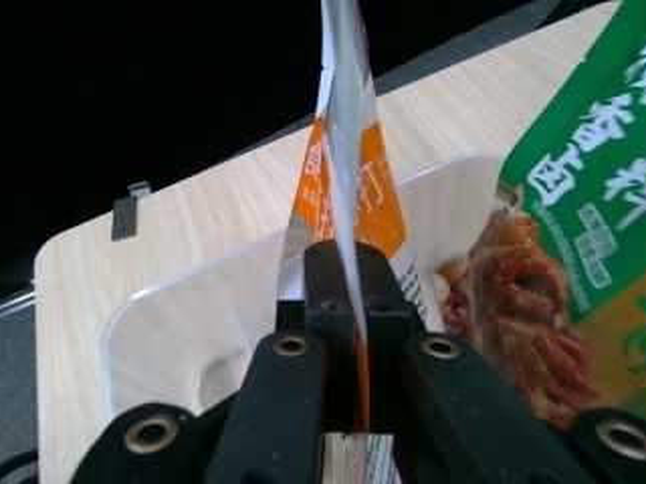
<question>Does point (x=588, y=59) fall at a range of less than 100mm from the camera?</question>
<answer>No.</answer>
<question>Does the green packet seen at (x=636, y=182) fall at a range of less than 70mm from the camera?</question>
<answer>No.</answer>
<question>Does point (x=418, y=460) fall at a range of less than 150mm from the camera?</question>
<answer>Yes.</answer>
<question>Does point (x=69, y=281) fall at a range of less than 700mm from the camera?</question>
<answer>Yes.</answer>
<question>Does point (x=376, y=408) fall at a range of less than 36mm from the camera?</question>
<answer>No.</answer>
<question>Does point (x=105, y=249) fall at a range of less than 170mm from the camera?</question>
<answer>No.</answer>
